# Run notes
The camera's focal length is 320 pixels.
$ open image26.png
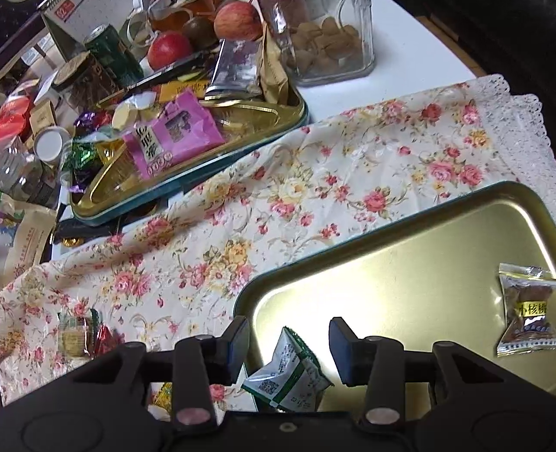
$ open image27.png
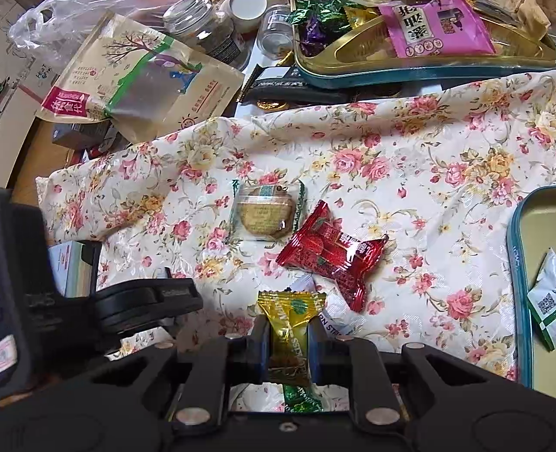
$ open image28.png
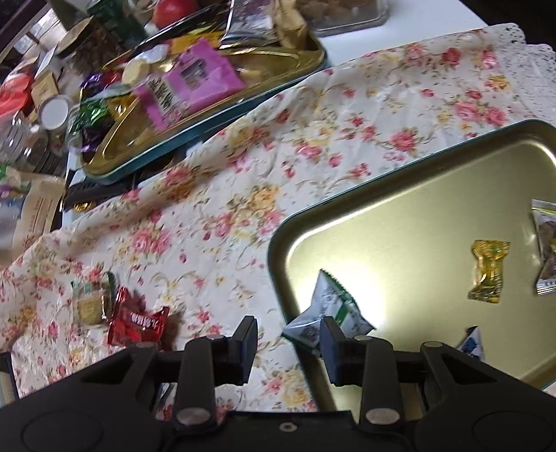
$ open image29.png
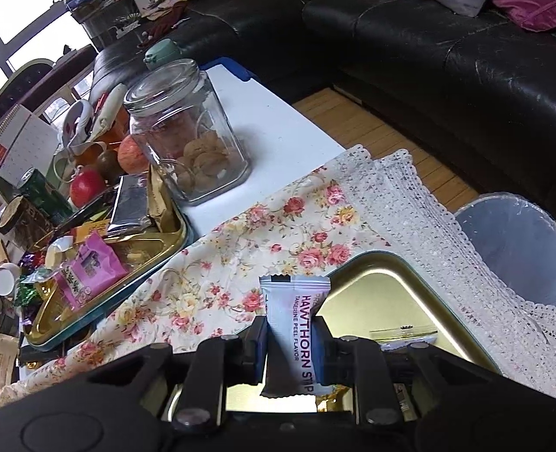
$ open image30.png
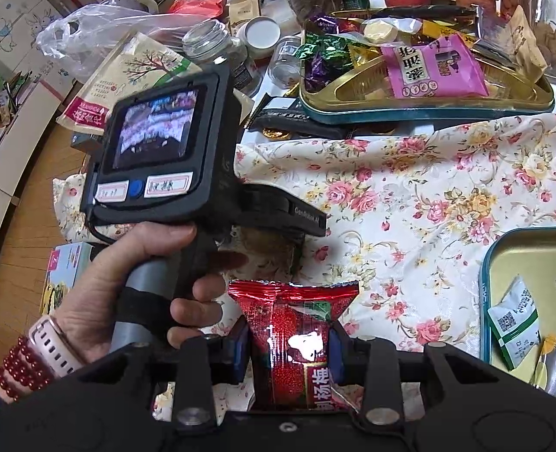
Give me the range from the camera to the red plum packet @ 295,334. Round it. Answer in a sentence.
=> From where the picture was taken, the red plum packet @ 295,334 is about 11 cm away.
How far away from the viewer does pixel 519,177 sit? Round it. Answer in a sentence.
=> Along the camera's viewing axis, pixel 519,177 is 26 cm out.
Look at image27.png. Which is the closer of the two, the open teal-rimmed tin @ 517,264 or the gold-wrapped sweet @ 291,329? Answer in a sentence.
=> Of the two, the open teal-rimmed tin @ 517,264 and the gold-wrapped sweet @ 291,329, the one nearest the camera is the gold-wrapped sweet.
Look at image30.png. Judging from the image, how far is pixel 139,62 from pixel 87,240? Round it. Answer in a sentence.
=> The vector from pixel 139,62 to pixel 87,240 has a length of 27 cm.
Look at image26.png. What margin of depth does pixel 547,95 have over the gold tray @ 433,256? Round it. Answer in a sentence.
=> The distance from the camera to pixel 547,95 exceeds that to the gold tray @ 433,256 by 20 cm.
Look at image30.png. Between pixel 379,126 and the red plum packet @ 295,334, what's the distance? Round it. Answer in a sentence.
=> Between pixel 379,126 and the red plum packet @ 295,334, the distance is 28 cm.
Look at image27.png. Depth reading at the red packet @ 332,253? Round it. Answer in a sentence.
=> The distance from the camera to the red packet @ 332,253 is 24 cm.
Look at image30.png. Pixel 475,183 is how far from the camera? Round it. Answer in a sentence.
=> The z-distance from the camera to pixel 475,183 is 28 cm.
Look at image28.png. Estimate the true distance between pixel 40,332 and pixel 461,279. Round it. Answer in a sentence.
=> From pixel 40,332 to pixel 461,279 it is 51 cm.
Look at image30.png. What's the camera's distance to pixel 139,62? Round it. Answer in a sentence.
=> The estimated depth of pixel 139,62 from the camera is 39 cm.
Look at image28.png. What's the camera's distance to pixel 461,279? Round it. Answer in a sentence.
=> The image puts pixel 461,279 at a depth of 23 cm.
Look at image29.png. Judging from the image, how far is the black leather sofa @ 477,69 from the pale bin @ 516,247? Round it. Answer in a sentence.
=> The distance of the black leather sofa @ 477,69 from the pale bin @ 516,247 is about 31 cm.
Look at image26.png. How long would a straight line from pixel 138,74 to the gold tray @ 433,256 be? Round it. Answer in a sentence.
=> The vector from pixel 138,74 to the gold tray @ 433,256 has a length of 53 cm.
